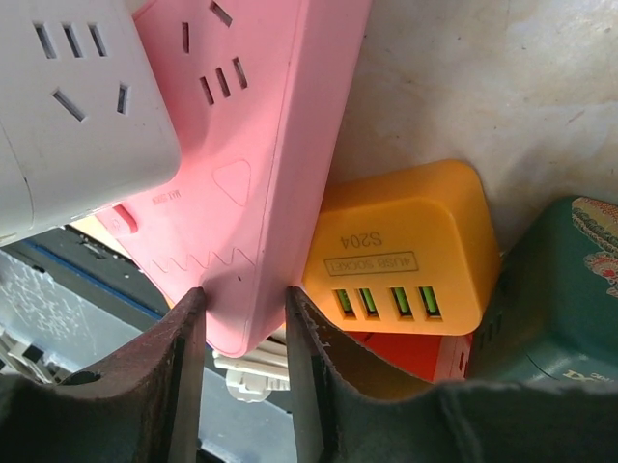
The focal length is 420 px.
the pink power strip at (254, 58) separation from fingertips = 0.082 metres
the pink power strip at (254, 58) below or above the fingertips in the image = above
